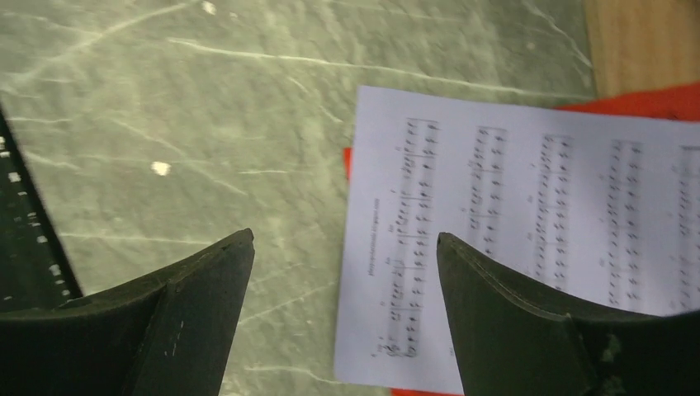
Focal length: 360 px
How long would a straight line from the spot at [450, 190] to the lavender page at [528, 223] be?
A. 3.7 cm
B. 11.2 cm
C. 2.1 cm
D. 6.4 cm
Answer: D
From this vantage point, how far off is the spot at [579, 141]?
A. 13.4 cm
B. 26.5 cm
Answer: B
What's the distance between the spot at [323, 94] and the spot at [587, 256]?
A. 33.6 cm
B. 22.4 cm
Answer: B
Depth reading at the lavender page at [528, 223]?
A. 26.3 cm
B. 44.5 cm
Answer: A
